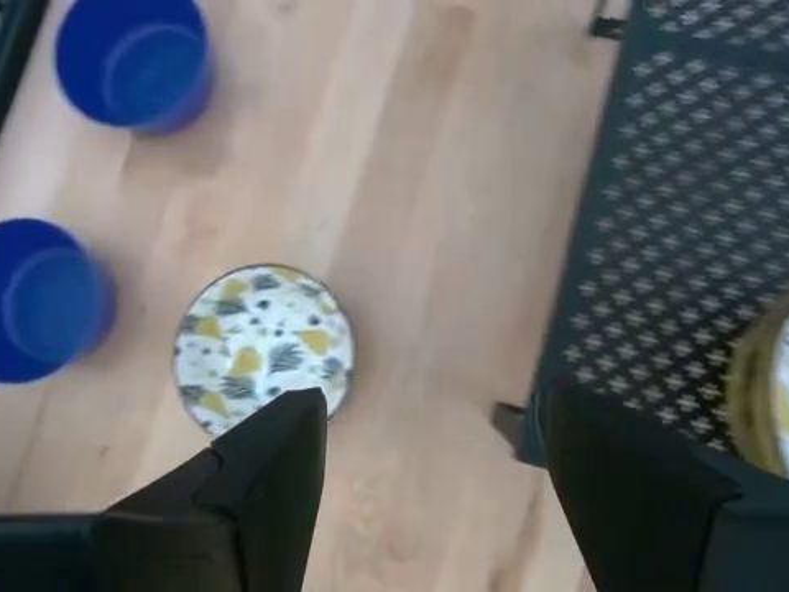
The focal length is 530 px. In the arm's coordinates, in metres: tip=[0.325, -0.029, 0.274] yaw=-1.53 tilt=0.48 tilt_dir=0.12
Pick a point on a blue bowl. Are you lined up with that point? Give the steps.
Blue bowl: pixel (28, 290)
Spot straight below the gripper: (408, 377)
Offset right in the image ≈ -0.301 m
Offset up in the image ≈ 0.067 m
Image right, in the arm's axes = (cos(yaw), sin(yaw)) = (cos(-1.53), sin(-1.53)) = (0.041, -0.999)
Image up, in the arm's axes = (-sin(yaw), cos(yaw)) = (0.999, 0.041)
Move = offset right · image right + offset up · image up = -0.301 · (0.041, -0.999) + 0.067 · (0.999, 0.041) = (0.055, 0.303) m
New position = tip + move = (0.325, -0.029) + (0.055, 0.303) = (0.380, 0.274) m
Length of the move = √(0.055² + 0.303²) = 0.308 m
Lined up (within 0.02 m)? 0.308 ≥ 0.02, so no
